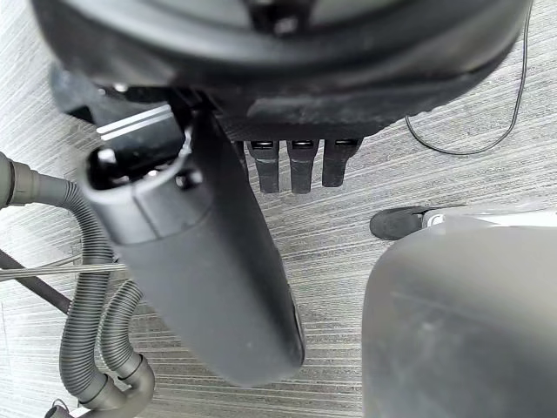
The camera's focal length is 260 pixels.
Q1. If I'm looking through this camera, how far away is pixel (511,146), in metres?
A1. Around 0.481 metres.

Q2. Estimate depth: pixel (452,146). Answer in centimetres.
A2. It's about 51.8 centimetres away.

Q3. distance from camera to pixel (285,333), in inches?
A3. The camera is 3.1 inches from pixel (285,333).

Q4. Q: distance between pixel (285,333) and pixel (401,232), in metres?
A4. approx 0.511 metres

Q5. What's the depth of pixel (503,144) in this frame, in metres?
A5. It's about 0.485 metres away.

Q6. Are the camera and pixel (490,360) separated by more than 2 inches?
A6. yep

